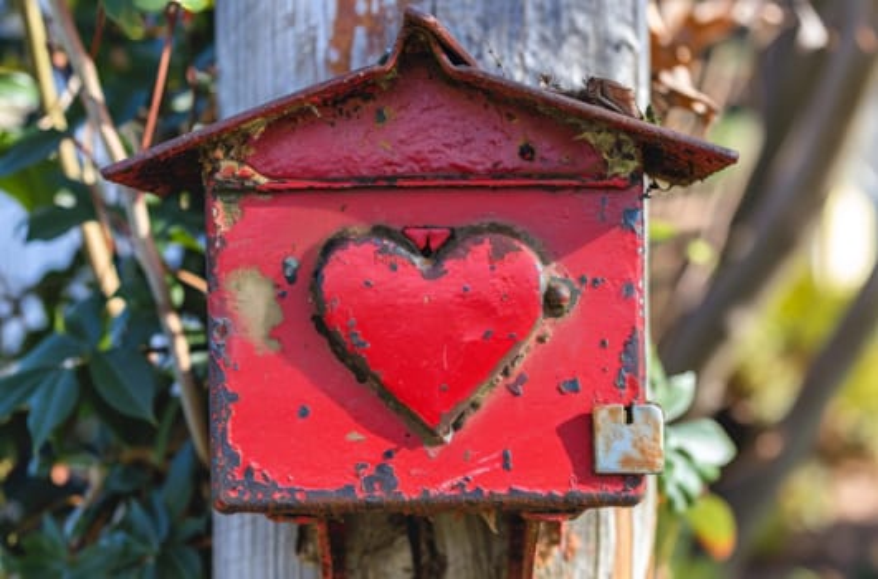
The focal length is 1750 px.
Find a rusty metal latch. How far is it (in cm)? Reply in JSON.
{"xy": [629, 439], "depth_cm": 97.4}
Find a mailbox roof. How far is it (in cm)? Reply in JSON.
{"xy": [460, 68], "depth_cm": 95.2}
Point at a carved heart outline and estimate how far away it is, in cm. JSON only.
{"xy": [429, 316], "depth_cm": 96.9}
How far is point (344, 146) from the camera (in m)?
0.98
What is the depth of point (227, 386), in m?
0.97
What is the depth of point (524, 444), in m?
0.98
